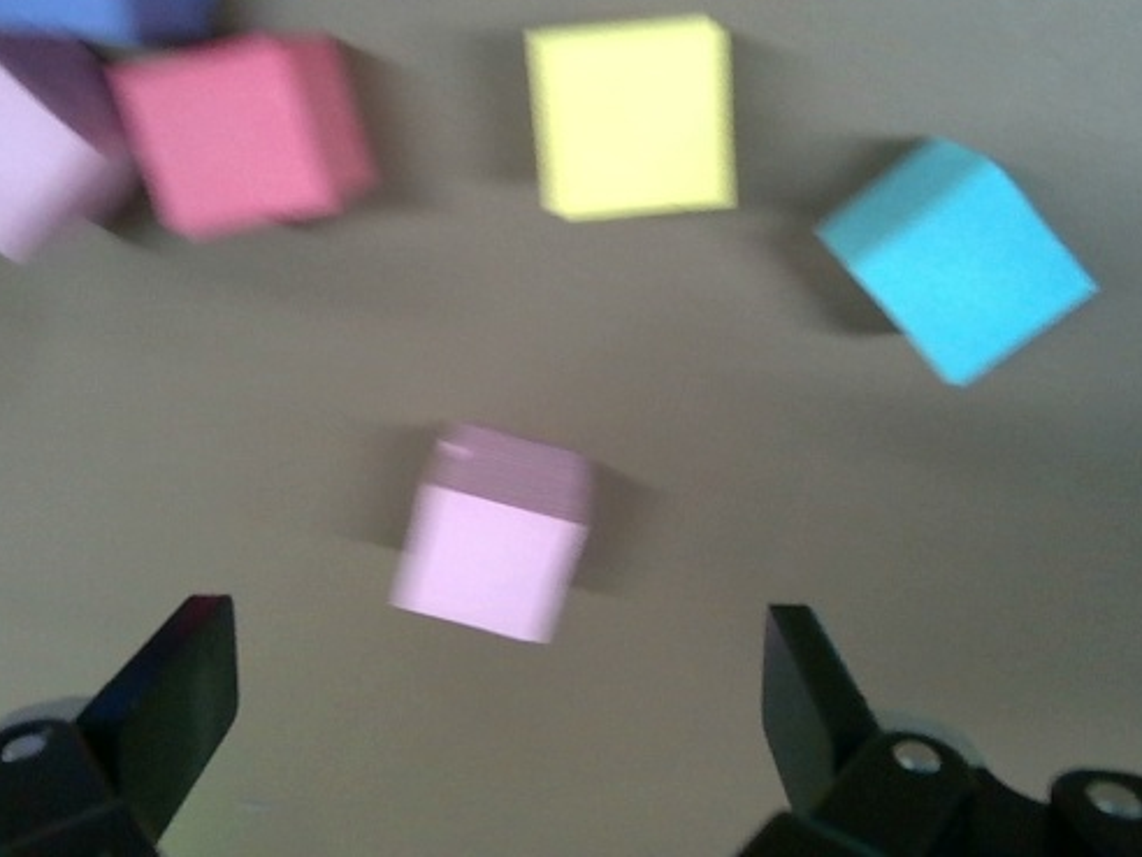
With x growing to the right, is centre_x minus the pink block seen at column 1, row 124's x greater than zero? Return JSON.
=> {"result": "yes"}
If the photo is revealed on screen with an upward wipe, which of the blue block seen at column 950, row 247 or the yellow block seen at column 630, row 96 shows up first? Return JSON.
=> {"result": "the blue block"}
If someone named the wrong side of the yellow block seen at column 630, row 96 for the pink block seen at column 1, row 124 from the camera's view, which side would the error say: left or right? Return JSON.
=> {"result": "right"}
When adding a border on one side to centre the pink cube seen at column 249, row 138, which side is left without a border, right or left? Return JSON.
=> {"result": "right"}
Is it true or false that the pink cube seen at column 249, row 138 lies on the side of the blue block seen at column 950, row 247 opposite the right? Return JSON.
=> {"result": "true"}
